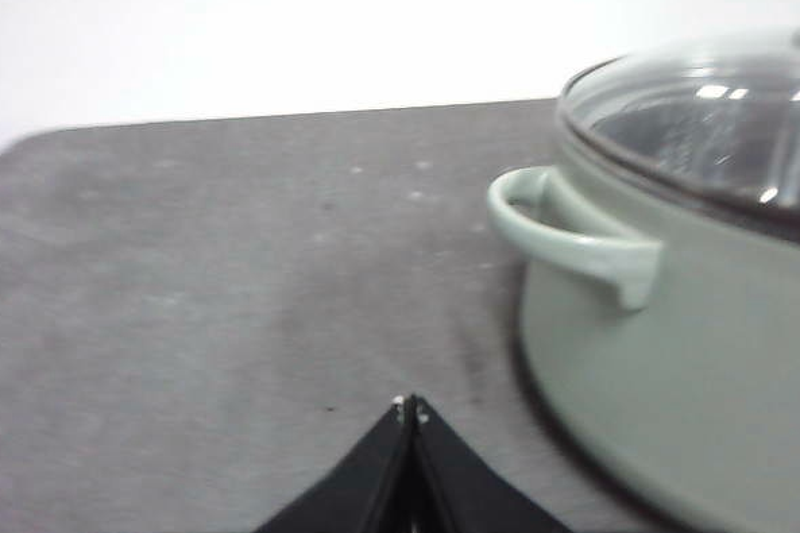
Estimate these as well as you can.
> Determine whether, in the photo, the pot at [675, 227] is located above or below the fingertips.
above
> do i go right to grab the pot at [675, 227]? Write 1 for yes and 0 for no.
1
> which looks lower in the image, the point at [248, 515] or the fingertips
the point at [248, 515]
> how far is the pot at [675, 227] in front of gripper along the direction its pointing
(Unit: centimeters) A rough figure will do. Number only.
7
